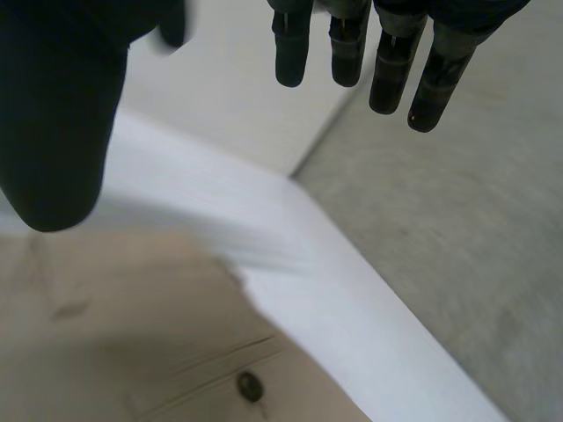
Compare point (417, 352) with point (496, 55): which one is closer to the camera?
Point (417, 352).

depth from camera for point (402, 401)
Its depth is about 398 mm.

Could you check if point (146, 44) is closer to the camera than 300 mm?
No

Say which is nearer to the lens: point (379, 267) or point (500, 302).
That's point (500, 302).

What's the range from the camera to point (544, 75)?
Somewhere near 592 mm.

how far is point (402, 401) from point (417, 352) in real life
Around 148 mm.

